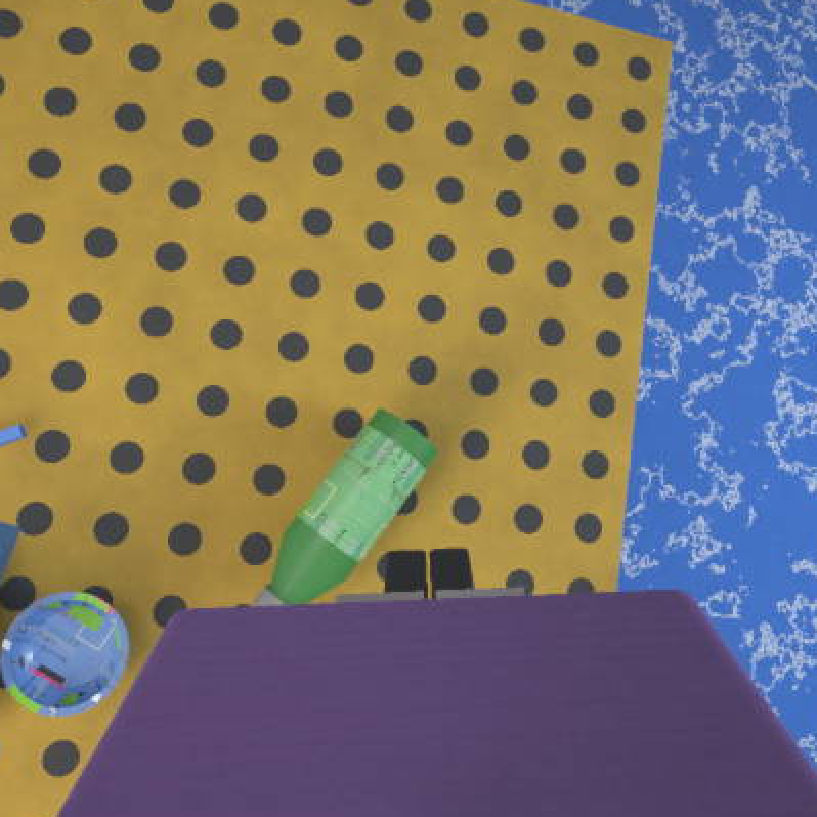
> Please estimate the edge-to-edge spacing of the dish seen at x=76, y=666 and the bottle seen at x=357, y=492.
82mm
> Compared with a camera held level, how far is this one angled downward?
79 degrees
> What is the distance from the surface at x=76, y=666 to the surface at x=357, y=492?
216mm
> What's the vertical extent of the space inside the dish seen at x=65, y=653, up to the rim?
14mm
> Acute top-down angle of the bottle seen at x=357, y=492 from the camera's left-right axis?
53 degrees
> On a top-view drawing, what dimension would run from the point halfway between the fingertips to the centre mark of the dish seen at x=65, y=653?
199mm
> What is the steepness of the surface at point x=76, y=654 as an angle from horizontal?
0 degrees
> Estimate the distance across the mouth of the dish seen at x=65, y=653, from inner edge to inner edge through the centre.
66mm
